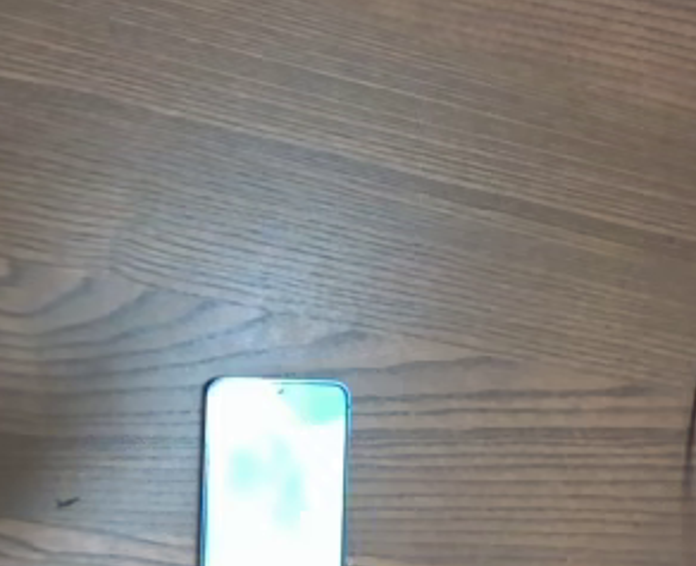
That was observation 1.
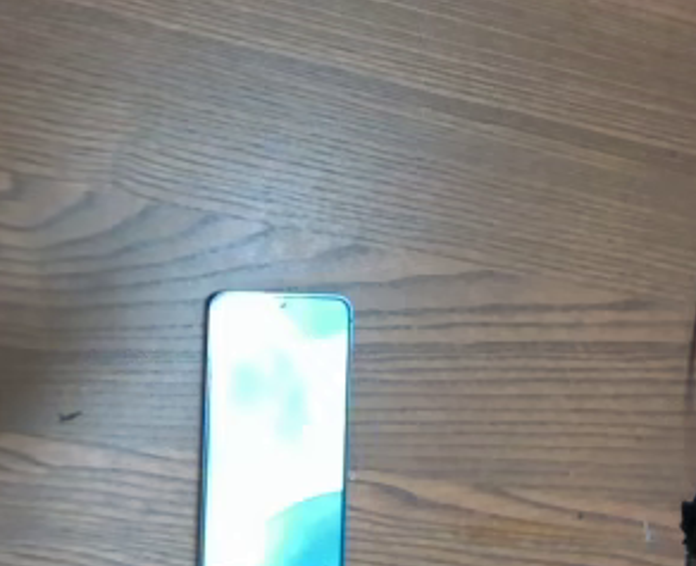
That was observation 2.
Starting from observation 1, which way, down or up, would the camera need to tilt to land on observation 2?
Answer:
down
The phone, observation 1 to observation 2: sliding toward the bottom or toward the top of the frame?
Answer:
toward the top
